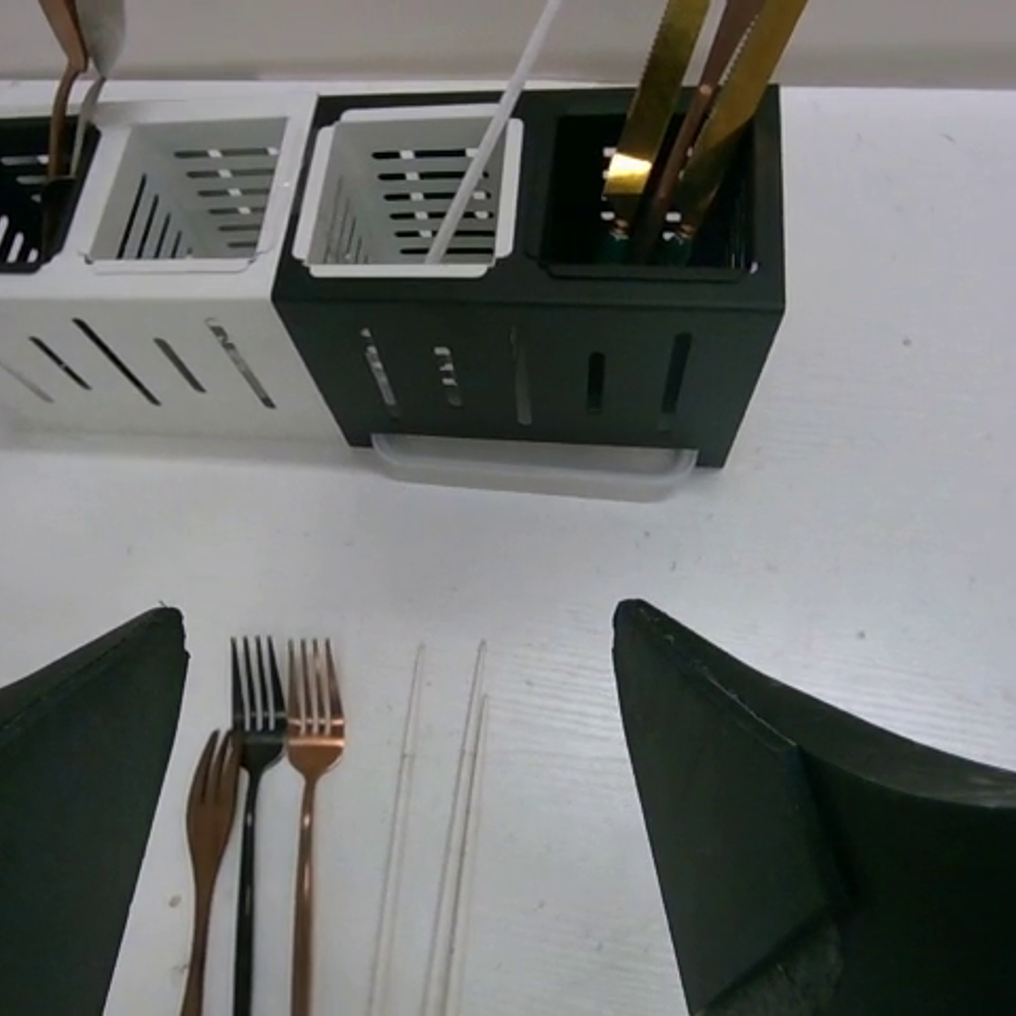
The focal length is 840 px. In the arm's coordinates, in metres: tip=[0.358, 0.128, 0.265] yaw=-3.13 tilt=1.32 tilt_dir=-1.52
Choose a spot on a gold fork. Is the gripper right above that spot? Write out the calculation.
Gold fork: pixel (318, 735)
Where the gripper would land: (506, 792)
Gap right in the image ~ -0.084 m
Gap up in the image ~ 0.027 m
Image right, in the arm's axes = (cos(yaw), sin(yaw)) = (cos(-3.13), sin(-3.13)) = (-1.000, -0.012)
Image up, in the arm's axes = (-sin(yaw), cos(yaw)) = (0.012, -1.000)
Move = gap right * image right + gap up * image up = -0.084 * (-1.000, -0.012) + 0.027 * (0.012, -1.000) = (0.084, -0.026) m
Target = tip + move = (0.358, 0.128) + (0.084, -0.026) = (0.442, 0.102) m
Length of the move = sqrt(0.084**2 + (-0.026)**2) = 0.088 m
Lined up (within 0.02 m)? 0.088 >= 0.02, so no
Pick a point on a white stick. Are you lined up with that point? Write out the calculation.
White stick: pixel (439, 244)
Where the gripper would land: (506, 792)
Gap right in the image ~ -0.010 m
Gap up in the image ~ 0.212 m
Image right, in the arm's axes = (cos(yaw), sin(yaw)) = (cos(-3.13), sin(-3.13)) = (-1.000, -0.012)
Image up, in the arm's axes = (-sin(yaw), cos(yaw)) = (0.012, -1.000)
Move = gap right * image right + gap up * image up = -0.010 * (-1.000, -0.012) + 0.212 * (0.012, -1.000) = (0.013, -0.212) m
Target = tip + move = (0.358, 0.128) + (0.013, -0.212) = (0.371, -0.084) m
Length of the move = sqrt(0.013**2 + (-0.212)**2) = 0.212 m
Lined up (within 0.02 m)? 0.212 >= 0.02, so no
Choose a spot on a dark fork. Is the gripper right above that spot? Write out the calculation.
Dark fork: pixel (257, 686)
Where the gripper would land: (506, 792)
Gap right in the image ~ -0.113 m
Gap up in the image ~ 0.050 m
Image right, in the arm's axes = (cos(yaw), sin(yaw)) = (cos(-3.13), sin(-3.13)) = (-1.000, -0.012)
Image up, in the arm's axes = (-sin(yaw), cos(yaw)) = (0.012, -1.000)
Move = gap right * image right + gap up * image up = -0.113 * (-1.000, -0.012) + 0.050 * (0.012, -1.000) = (0.114, -0.049) m
Target = tip + move = (0.358, 0.128) + (0.114, -0.049) = (0.472, 0.079) m
Length of the move = sqrt(0.114**2 + (-0.049)**2) = 0.124 m
Lined up (within 0.02 m)? 0.124 >= 0.02, so no
